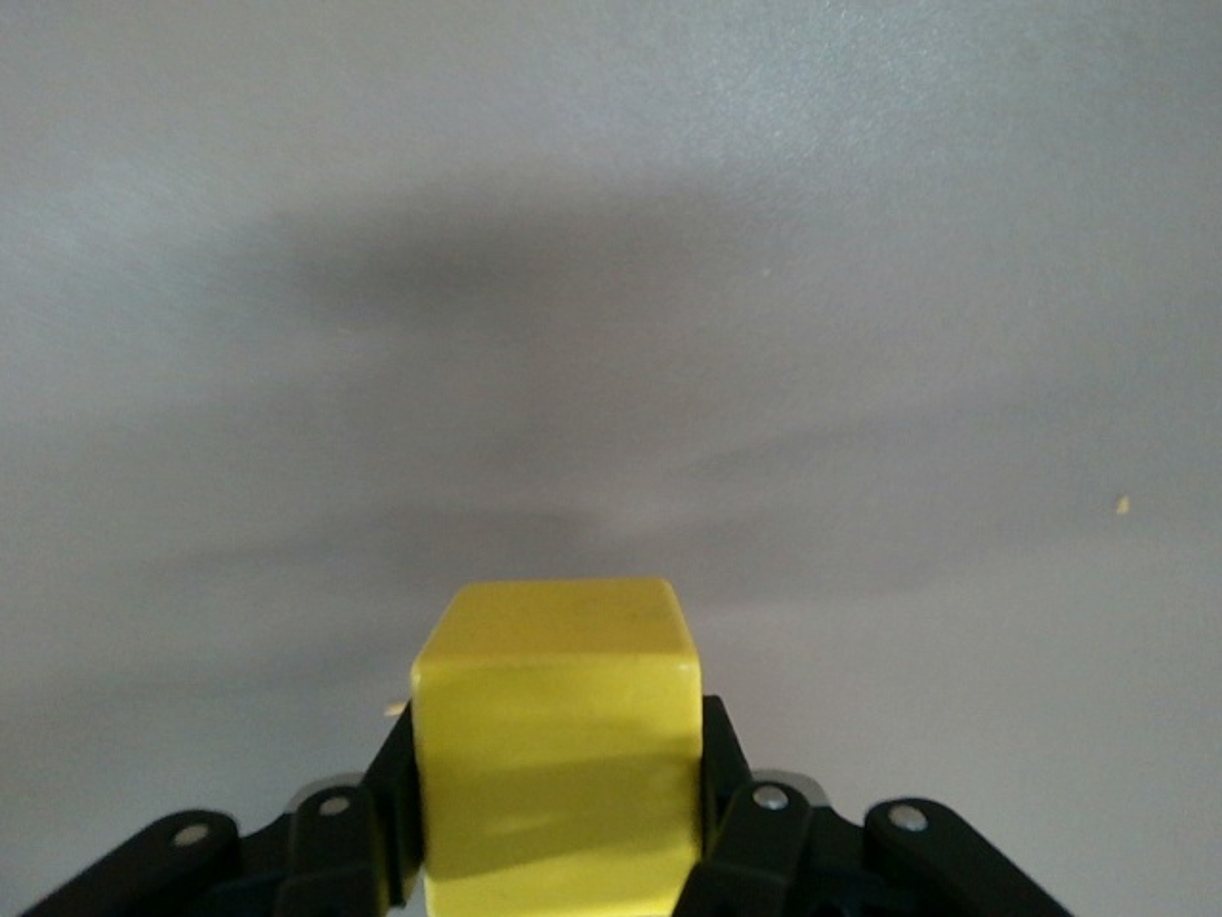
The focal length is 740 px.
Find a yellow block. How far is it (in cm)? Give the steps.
Pixel: (554, 688)
Edge pixels: (417, 747), (699, 747)
Span in the image = 699 − 417 = 282 px
True span ≈ 4.9 cm
Distance from the camera = focal length × true span / span in the image = 740 × 4.9 / 282 = 12.9 cm
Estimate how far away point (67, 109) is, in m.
0.188
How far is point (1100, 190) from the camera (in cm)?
18.2
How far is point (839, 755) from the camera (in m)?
0.253
